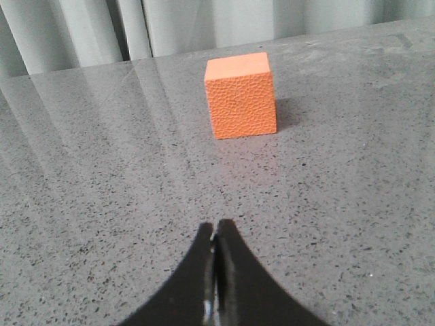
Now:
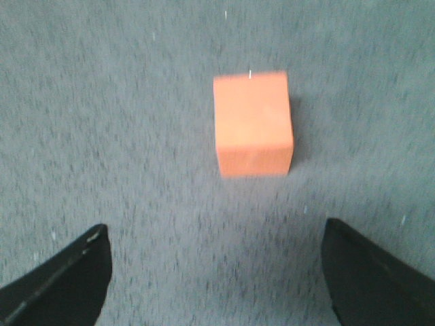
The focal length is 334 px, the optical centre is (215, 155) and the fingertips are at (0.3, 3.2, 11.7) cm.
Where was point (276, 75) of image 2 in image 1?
[259, 53]
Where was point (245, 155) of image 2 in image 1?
[231, 85]
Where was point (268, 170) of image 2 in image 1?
[256, 125]
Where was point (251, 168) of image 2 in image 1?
[240, 121]
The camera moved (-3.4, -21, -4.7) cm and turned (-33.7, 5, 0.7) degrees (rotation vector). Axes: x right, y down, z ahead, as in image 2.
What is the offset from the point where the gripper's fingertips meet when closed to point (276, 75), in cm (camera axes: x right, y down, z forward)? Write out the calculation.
In image 1: (259, 53)
Lens distortion: small
With the camera's turn undone = (259, 53) rotated by (33.7, -5, -0.7) degrees = (240, -250)
Disparity in y = -250 - 75 = -325 px
Pixels from centre = -250 - 155 = -405 px
Depth = (focal length * move down - pixels from centre * move ahead) / disparity = (334 * (-21) - (-405) * (-4.7)) / (-325) = (-7014 - 1903.5) / (-325) = -8917.5 / (-325) = 27.4 cm
Right of the camera = (x - centre x) * depth / focal length = (276 - 215) * 27.4 / 334 = 5.0 cm
Down from the camera = (y - centre y) * depth / focal length = (75 - 155) * 27.4 / 334 = -6.6 cm
From the fingertips = (right, down, depth) - fingertips = (5.0, -6.6, 27.4) - (0.3, 3.2, 11.7) = (4.7, -9.8, 15.7) cm
Between the fingers? no
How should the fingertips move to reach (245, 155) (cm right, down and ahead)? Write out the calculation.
In image 1: (231, 85)
Lens distortion: small
With the camera's turn undone = (231, 85) rotated by (33.7, -5, -0.7) degrees = (199, -185)
Disparity in y = -185 - 155 = -340 px
Pixels from centre = -185 - 155 = -340 px
Depth = (focal length * move down - pixels from centre * move ahead) / disparity = (334 * (-21) - (-340) * (-4.7)) / (-340) = (-7014 - 1598) / (-340) = -8612 / (-340) = 25.3 cm
Right of the camera = (x - centre x) * depth / focal length = (245 - 215) * 25.3 / 334 = 2.3 cm
Down from the camera = (y - centre y) * depth / focal length = (155 - 155) * 25.3 / 334 = 0.0 cm
From the fingertips = (right, down, depth) - fingertips = (2.3, 0.0, 25.3) - (0.3, 3.2, 11.7) = (2.0, -3.2, 13.6) cm
Between the fingers? no
